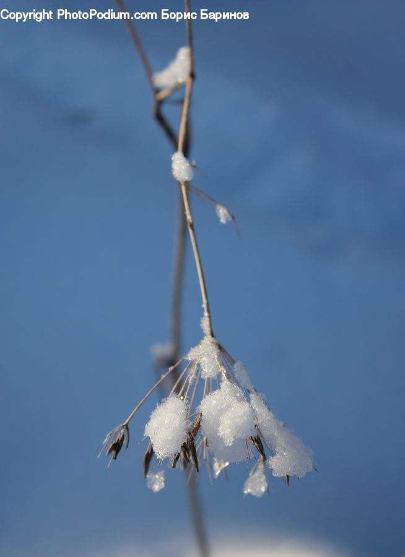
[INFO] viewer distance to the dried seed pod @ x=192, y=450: 16.2 cm.
